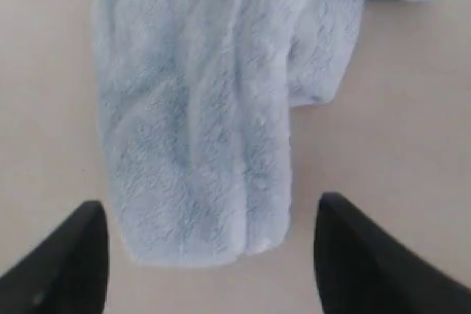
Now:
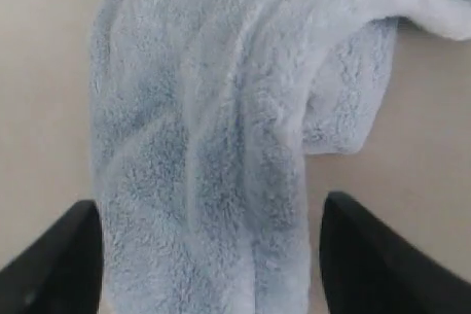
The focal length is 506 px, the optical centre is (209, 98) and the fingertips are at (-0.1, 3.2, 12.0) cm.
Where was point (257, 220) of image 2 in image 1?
[250, 148]
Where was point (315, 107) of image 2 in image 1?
[296, 55]
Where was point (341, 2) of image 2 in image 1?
out of view
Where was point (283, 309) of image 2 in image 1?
[269, 224]
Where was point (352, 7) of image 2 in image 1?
out of view
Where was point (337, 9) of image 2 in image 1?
out of view
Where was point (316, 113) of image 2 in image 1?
[296, 64]
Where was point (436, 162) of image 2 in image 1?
[396, 105]
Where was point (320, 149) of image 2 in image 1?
[299, 100]
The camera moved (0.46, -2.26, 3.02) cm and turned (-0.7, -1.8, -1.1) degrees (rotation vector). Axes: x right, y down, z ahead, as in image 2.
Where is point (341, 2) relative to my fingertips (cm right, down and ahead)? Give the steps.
In image 1: out of view, so can't triangulate
Depth: about 16.8 cm
Right of the camera = (x - centre x) * depth / focal length = (341 - 209) * 16.8 / 506 = 4.4 cm
Down from the camera = (y - centre y) * depth / focal length = (2 - 98) * 16.8 / 506 = -3.2 cm
From the fingertips = (right, down, depth) - fingertips = (4.4, -3.2, 16.8) - (-0.1, 3.2, 12.0) = (4.5, -6.4, 4.8) cm
Would closing now pinch that exact spot? no
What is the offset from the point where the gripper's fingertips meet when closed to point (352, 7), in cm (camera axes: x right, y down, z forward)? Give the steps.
In image 1: out of view, so can't triangulate
Depth: about 16.9 cm
Right of the camera = (x - centre x) * depth / focal length = (352 - 209) * 16.9 / 506 = 4.8 cm
Down from the camera = (y - centre y) * depth / focal length = (7 - 98) * 16.9 / 506 = -3.0 cm
From the fingertips = (right, down, depth) - fingertips = (4.8, -3.0, 16.9) - (-0.1, 3.2, 12.0) = (4.9, -6.2, 4.9) cm
Would closing now pinch that exact spot? no
